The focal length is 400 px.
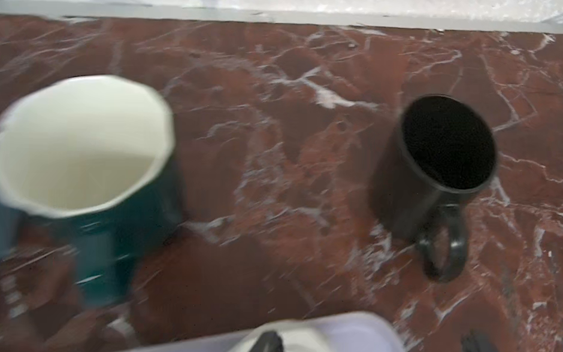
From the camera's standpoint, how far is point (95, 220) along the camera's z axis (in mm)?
238

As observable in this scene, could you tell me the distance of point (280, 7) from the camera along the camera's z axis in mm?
484

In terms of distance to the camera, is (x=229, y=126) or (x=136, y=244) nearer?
(x=136, y=244)

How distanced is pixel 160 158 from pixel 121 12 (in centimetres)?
28.2

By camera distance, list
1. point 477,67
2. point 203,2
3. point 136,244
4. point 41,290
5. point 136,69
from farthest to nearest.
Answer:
point 203,2
point 477,67
point 136,69
point 41,290
point 136,244

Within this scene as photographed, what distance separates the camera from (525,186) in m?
0.37

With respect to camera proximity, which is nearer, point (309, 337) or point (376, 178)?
point (309, 337)

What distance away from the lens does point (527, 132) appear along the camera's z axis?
40.4 cm

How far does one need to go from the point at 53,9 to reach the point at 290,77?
9.56 inches

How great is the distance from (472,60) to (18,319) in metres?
0.47

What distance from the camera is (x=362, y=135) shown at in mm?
393

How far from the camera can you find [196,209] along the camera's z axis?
13.96 inches

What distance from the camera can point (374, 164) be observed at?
1.242ft

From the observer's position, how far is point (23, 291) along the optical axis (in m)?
0.33

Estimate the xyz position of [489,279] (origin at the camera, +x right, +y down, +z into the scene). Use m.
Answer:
(0.182, 0.085, 0.333)

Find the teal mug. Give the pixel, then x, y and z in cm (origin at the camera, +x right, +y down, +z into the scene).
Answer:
[123,203], at (-7.8, 1.2, 23.8)

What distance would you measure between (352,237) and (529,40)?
0.36 meters

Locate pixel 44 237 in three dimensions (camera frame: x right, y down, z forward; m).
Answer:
(-0.163, 0.038, 0.343)
